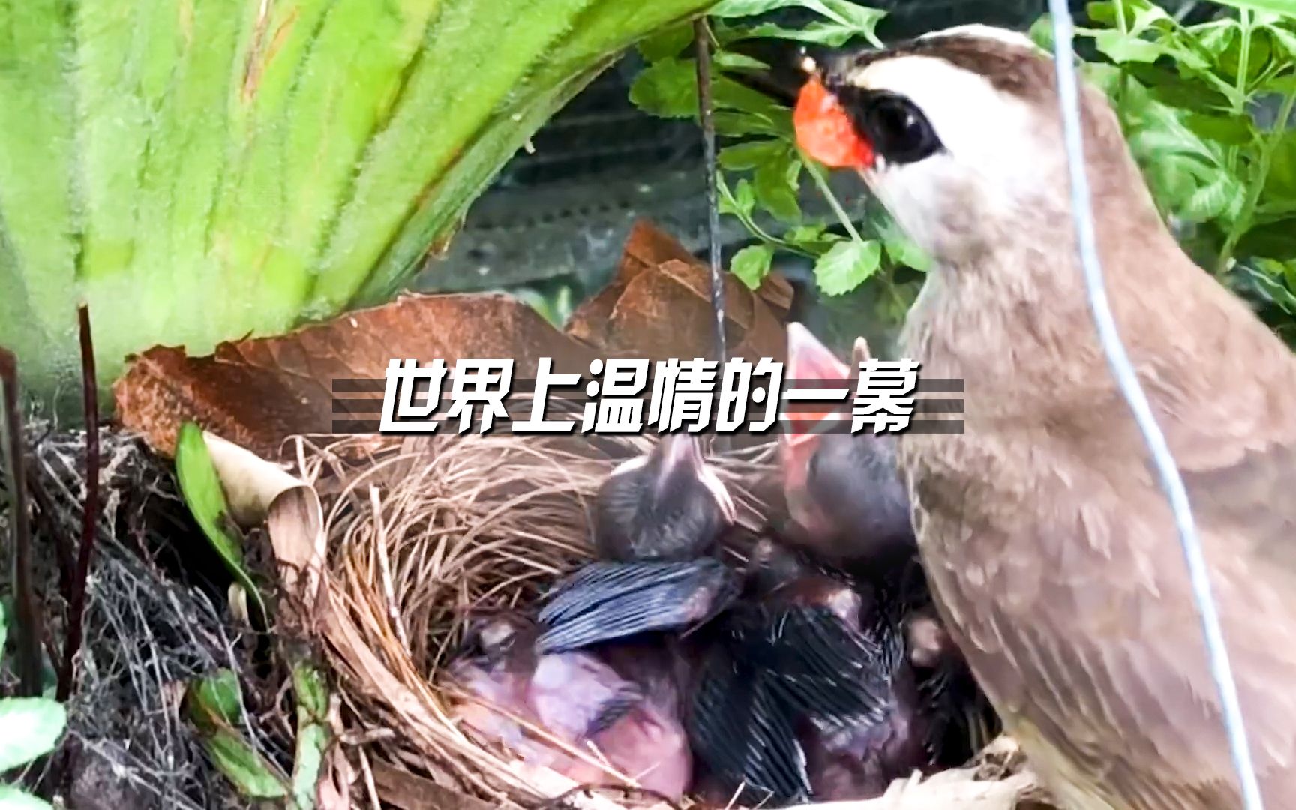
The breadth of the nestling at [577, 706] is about 0.8 in.
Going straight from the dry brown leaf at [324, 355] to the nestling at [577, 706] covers 2.6 in.
